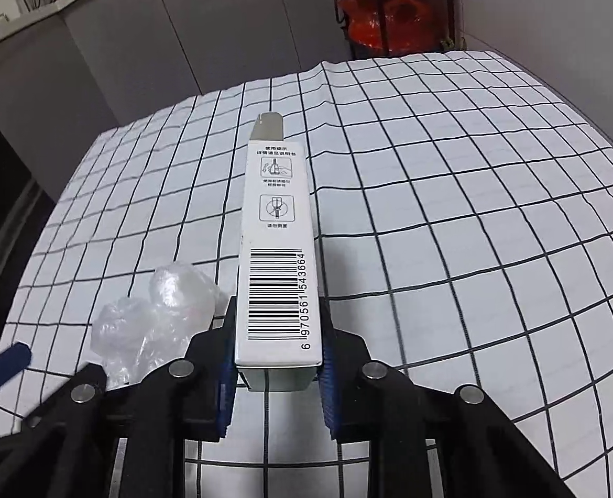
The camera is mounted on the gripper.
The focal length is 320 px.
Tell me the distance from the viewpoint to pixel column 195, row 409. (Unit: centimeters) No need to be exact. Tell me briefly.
From the viewpoint of this photo, pixel column 195, row 409 is 7 centimeters away.
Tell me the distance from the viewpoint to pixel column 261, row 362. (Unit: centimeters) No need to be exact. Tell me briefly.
From the viewpoint of this photo, pixel column 261, row 362 is 9 centimeters away.
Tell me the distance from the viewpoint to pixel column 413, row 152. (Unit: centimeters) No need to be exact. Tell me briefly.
From the viewpoint of this photo, pixel column 413, row 152 is 26 centimeters away.
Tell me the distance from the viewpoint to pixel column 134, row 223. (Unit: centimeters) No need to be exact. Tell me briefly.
From the viewpoint of this photo, pixel column 134, row 223 is 27 centimeters away.
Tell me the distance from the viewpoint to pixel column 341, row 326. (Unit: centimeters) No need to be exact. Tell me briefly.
From the viewpoint of this photo, pixel column 341, row 326 is 18 centimeters away.
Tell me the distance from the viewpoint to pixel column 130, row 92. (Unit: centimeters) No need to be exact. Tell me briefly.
From the viewpoint of this photo, pixel column 130, row 92 is 90 centimeters away.
